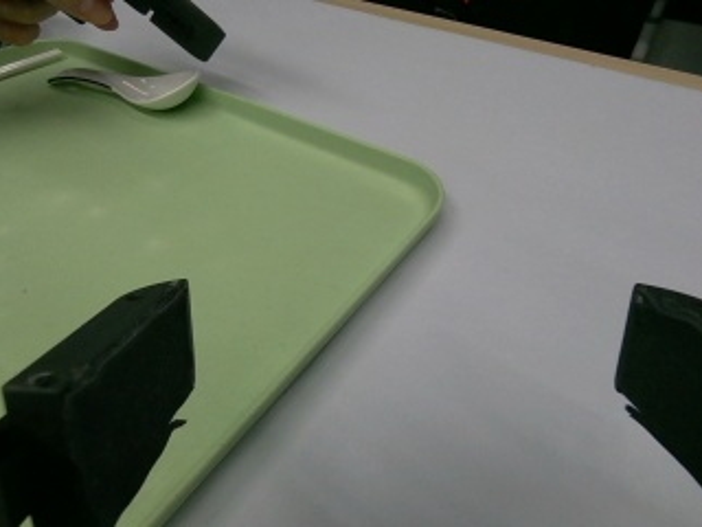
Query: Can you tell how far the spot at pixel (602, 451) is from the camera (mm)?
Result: 156
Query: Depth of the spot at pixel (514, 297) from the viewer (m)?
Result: 0.204
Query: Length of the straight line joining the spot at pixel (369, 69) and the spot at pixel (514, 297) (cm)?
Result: 23.7
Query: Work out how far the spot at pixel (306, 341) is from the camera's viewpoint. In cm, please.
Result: 18.6
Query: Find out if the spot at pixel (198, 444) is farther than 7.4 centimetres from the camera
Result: Yep
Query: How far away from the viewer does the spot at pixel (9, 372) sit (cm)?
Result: 17.8
